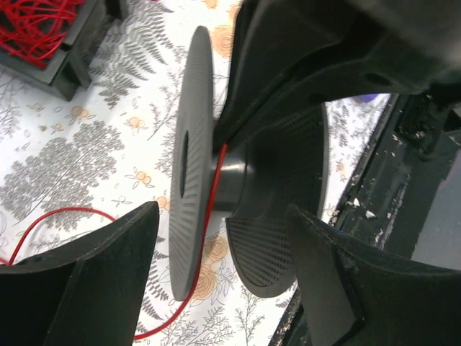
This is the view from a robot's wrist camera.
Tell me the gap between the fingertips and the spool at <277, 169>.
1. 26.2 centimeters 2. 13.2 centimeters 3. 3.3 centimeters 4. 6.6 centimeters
4. 6.6 centimeters

